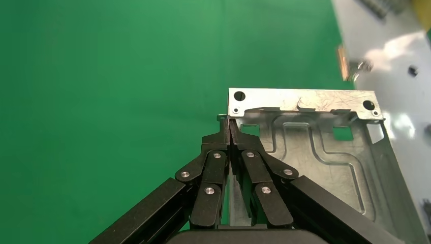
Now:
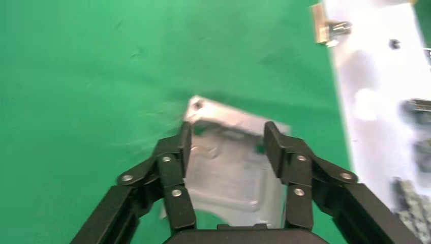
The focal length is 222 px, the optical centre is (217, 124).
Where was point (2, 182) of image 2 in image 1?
[107, 185]
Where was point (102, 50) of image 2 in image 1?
[174, 79]
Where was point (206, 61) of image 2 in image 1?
hidden
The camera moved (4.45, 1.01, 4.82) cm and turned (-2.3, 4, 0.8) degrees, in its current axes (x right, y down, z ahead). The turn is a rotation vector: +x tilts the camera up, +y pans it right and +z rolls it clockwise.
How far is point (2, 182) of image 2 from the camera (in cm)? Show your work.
Match in image 1: (107, 185)
Lens distortion: small
Without the rotation = (107, 185) rotated by (2.3, -4, -0.8) degrees = (89, 179)
Parallax in x = 89 − 2 = 87 px
Pixels from centre = 89 − 217 = -128 px
Depth = (focal length × move right − pixels from centre × move ahead) / parallax = (222 × 4.45 − (-128) × 4.82) / 87 = (987.9 − (-616.96)) / 87 = 1604.86 / 87 = 18.4 cm
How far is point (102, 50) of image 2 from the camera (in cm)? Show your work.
Match in image 1: (174, 79)
Lens distortion: small
Without the rotation = (174, 79) rotated by (2.3, -4, -0.8) degrees = (156, 70)
Parallax in x = 156 − 102 = 54 px
Pixels from centre = 156 − 217 = -61 px
Depth = (focal length × move right − pixels from centre × move ahead) / parallax = (222 × 4.45 − (-61) × 4.82) / 54 = (987.9 − (-294.02)) / 54 = 1281.92 / 54 = 23.7 cm
